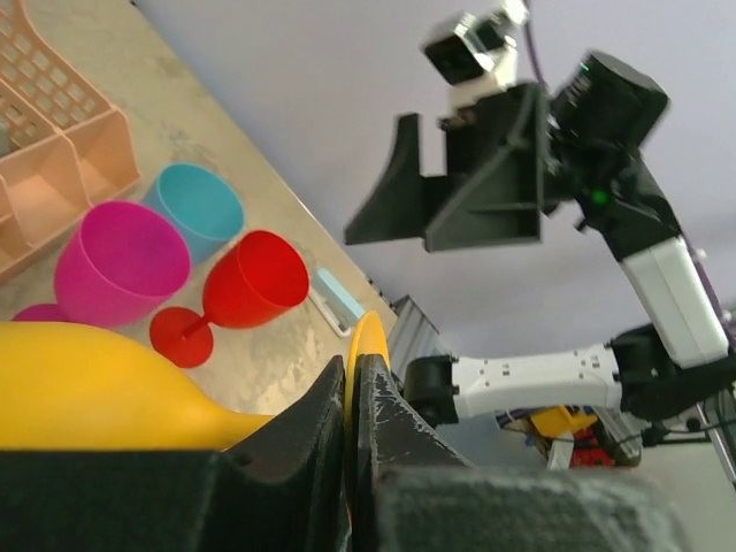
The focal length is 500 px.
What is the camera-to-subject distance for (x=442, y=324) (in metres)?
0.947

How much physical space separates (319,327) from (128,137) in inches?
13.69

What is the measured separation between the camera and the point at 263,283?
512 millimetres

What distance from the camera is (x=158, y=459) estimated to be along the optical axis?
0.034m

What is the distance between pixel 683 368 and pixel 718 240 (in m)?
0.332

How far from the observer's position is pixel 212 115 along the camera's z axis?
79.7cm

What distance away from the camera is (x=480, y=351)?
0.943 metres

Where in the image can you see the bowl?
(30,392)

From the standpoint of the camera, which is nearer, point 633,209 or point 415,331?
point 633,209

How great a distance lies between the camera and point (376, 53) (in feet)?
2.478

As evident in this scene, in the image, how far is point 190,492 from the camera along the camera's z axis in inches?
1.26

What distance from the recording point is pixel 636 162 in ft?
1.269

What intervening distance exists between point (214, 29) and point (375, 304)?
1.740 feet

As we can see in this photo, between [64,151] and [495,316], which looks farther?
[495,316]

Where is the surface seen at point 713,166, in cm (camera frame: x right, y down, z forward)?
(49.2, -15.6, 68.0)

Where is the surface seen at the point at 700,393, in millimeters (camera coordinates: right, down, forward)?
(350, 124, 500)

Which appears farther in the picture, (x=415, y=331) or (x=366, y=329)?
(x=415, y=331)

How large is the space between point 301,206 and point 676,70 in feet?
1.929
